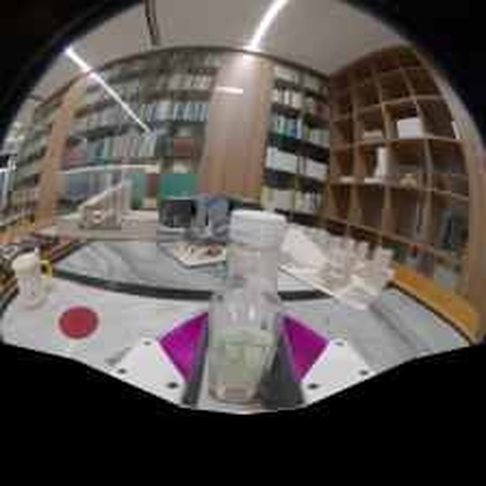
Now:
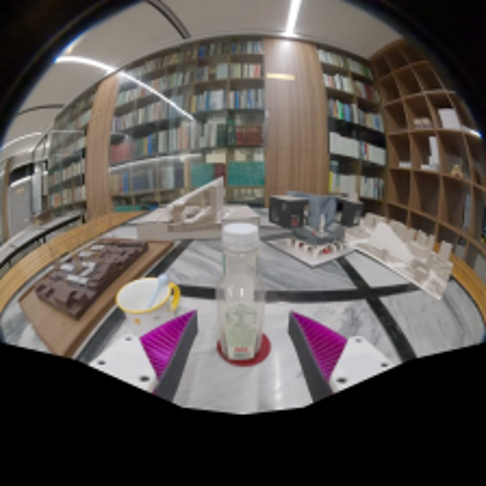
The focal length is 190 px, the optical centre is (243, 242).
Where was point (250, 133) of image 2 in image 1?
[186, 144]
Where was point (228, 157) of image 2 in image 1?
[164, 167]
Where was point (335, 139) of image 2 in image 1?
[272, 154]
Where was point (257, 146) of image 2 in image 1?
[191, 158]
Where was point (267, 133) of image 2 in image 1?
[203, 145]
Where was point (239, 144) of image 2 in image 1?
[175, 155]
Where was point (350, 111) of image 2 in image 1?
[293, 126]
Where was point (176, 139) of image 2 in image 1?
[119, 147]
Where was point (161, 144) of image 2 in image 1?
[105, 150]
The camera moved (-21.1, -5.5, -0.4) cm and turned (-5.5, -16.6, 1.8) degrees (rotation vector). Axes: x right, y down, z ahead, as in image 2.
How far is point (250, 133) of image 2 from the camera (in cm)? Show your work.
In image 1: (186, 144)
Lens distortion: too large to triangulate
Estimated depth ≈ 192.6 cm
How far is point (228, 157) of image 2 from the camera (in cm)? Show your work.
In image 1: (164, 167)
Lens distortion: too large to triangulate
Estimated depth ≈ 208.0 cm
